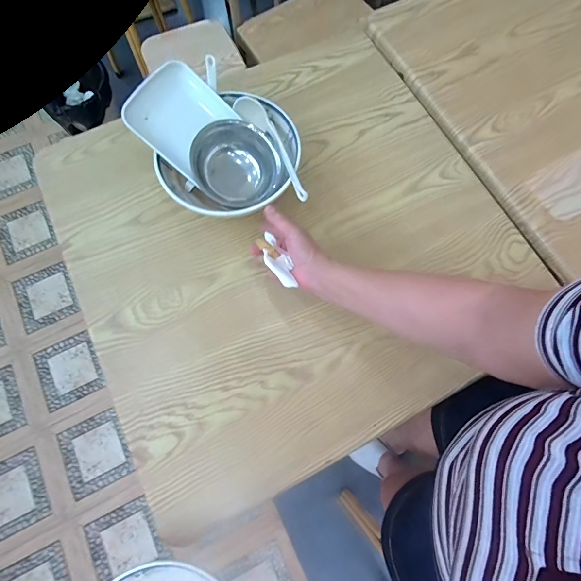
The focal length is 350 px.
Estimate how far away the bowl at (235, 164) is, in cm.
52.4
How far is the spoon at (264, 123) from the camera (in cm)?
52.0
